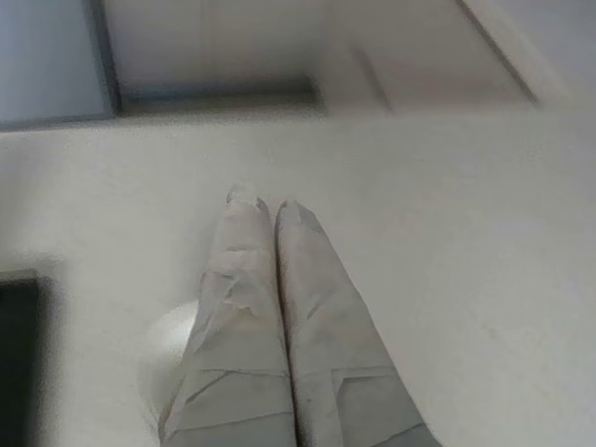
Input: Checking: how far is the point at (264,186) from my camera right now, in cm? Roughly is fine.
Output: About 51 centimeters
Input: Which is at less depth: the point at (491,353) or the point at (491,206)?
Output: The point at (491,353)
Input: Would you say the point at (512,177) lies more than 110 centimeters from where the camera is? Yes or no?
Output: No
Input: Find which of the point at (416,148) and the point at (6,351) lies farther from the camera.
Output: The point at (416,148)
